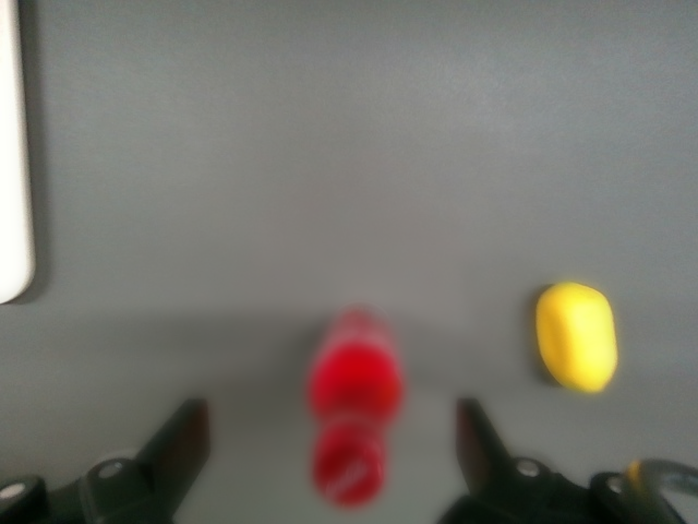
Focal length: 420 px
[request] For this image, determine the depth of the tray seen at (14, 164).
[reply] 12.6 inches
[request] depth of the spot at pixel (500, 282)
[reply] 12.9 inches
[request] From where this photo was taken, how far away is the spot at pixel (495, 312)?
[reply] 13.0 inches
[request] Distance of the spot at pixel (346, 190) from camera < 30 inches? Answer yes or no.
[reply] yes
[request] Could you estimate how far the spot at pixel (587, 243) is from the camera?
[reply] 12.8 inches
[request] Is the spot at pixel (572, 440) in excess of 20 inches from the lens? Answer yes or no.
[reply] no
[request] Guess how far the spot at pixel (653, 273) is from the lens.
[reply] 12.8 inches
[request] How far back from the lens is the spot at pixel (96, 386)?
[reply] 13.4 inches
